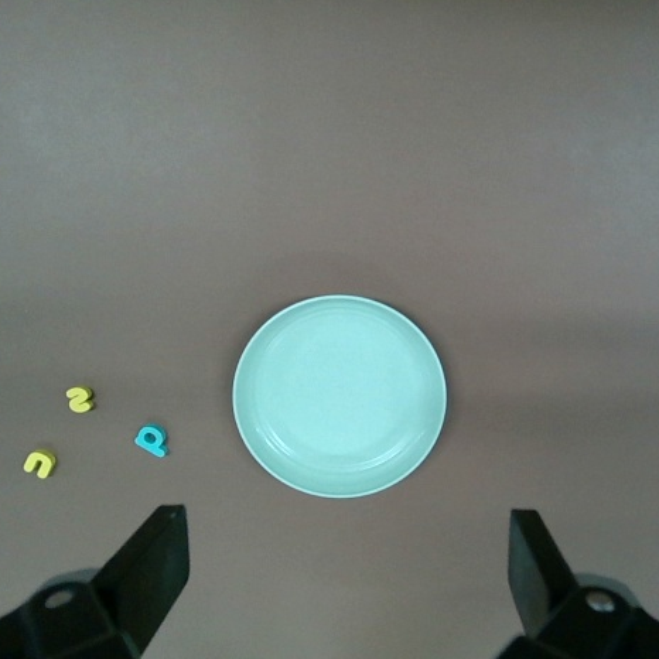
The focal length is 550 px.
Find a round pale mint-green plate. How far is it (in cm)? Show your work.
Position in the image: (340, 382)
Endpoints: (234, 396), (446, 396)
Size in the image = 446 - 234 = 212 px
Actual size ≈ 19.8 cm
Depth = focal length · actual size / size in the image = 550 · 19.8 / 212 = 51.4 cm
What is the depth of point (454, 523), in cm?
56.5
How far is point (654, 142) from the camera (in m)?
0.495
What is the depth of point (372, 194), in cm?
49.6
